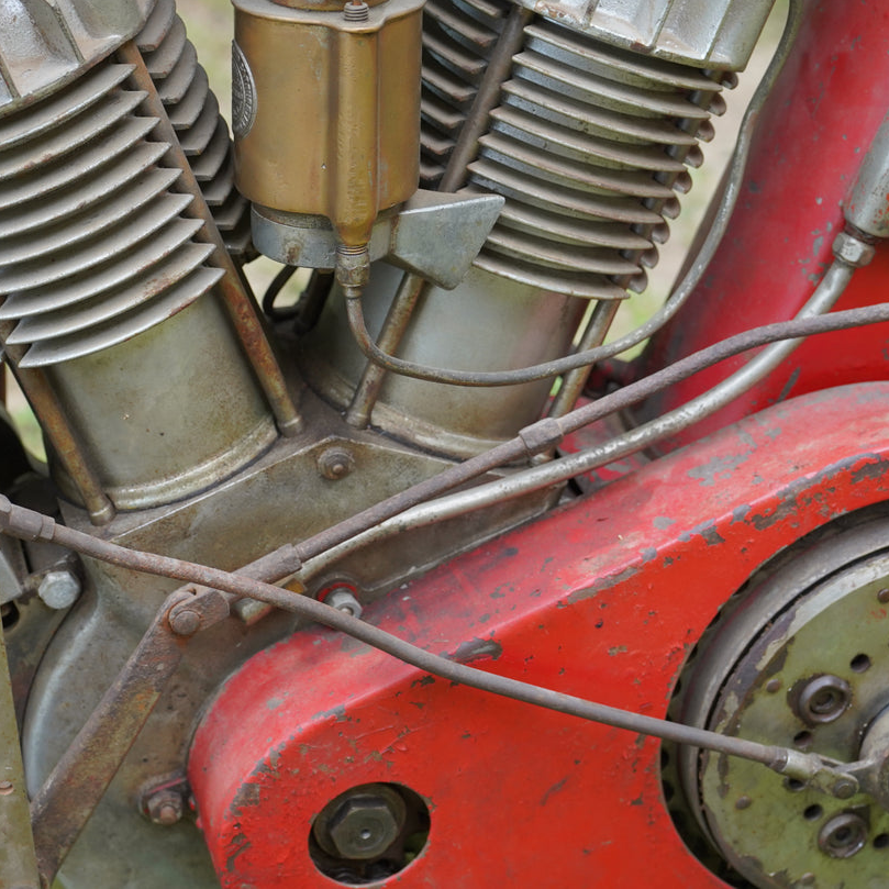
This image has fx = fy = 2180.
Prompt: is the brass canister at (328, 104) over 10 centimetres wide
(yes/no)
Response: no

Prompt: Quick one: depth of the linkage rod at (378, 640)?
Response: 97.7 centimetres

